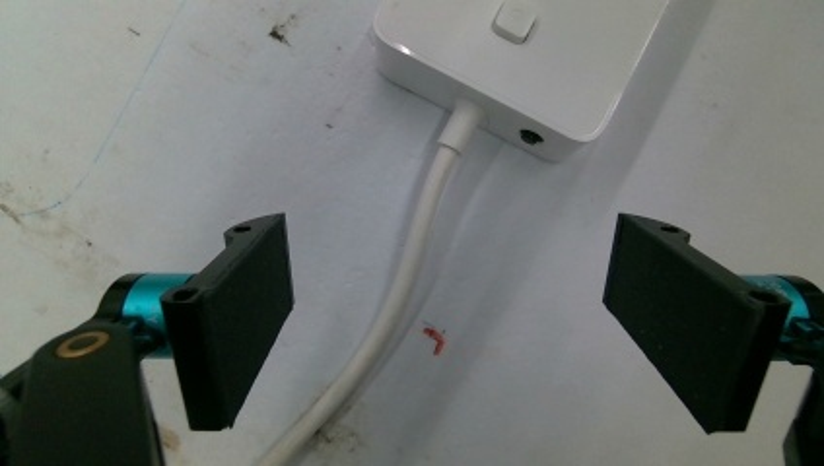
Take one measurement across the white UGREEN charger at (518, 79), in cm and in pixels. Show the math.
Physical size ≈ 8.5 cm
Edges: (389, 79), (628, 79)
Size in the image = 628 − 389 = 239 px
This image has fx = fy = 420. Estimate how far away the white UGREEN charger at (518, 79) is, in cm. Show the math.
Depth = focal length × physical size ÷ size in the image = 420 × 8.5 ÷ 239 = 14.9 cm
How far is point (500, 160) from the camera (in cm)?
16.8
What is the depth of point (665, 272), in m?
0.086
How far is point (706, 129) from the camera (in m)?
0.169
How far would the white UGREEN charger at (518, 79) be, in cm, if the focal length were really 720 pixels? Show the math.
Depth = focal length × physical size ÷ size in the image = 720 × 8.5 ÷ 239 = 25.6 cm
